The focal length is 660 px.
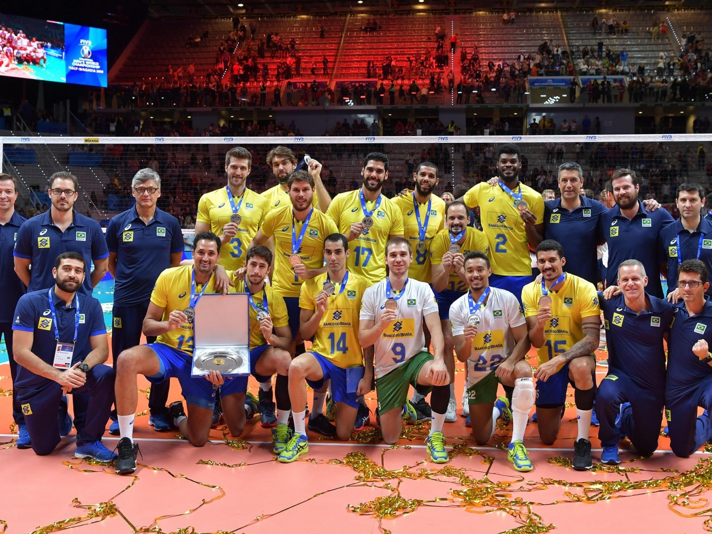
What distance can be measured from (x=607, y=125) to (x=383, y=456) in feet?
77.7

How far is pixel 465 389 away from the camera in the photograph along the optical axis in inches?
253

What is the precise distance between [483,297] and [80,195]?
15654 millimetres

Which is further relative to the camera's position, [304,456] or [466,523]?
[304,456]

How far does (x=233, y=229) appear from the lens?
6.65 meters

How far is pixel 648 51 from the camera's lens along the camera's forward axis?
31187mm

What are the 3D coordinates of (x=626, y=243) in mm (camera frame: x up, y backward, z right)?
(235, -6599, 2731)

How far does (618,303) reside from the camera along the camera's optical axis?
18.8 feet

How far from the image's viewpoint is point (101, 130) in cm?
2836

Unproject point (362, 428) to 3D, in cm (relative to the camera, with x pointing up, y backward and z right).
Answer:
(-160, -656, 7)

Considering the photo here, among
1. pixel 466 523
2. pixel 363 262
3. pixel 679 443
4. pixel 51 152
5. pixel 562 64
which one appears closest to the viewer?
pixel 466 523

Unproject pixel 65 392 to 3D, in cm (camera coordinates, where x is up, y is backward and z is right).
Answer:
(-112, -593, -257)

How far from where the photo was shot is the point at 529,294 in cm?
607

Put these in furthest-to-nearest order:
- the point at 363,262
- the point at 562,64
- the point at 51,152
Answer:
the point at 562,64
the point at 51,152
the point at 363,262

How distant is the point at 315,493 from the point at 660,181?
60.7 feet

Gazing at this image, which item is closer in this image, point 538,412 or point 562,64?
point 538,412

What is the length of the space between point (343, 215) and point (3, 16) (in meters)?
24.6

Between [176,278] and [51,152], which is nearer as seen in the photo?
[176,278]

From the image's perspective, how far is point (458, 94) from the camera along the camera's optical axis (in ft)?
86.2

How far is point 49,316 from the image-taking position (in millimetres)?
5672

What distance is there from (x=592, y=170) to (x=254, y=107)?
14.0 m

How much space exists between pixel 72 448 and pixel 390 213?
3.72 metres

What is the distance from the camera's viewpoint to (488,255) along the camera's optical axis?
711 cm
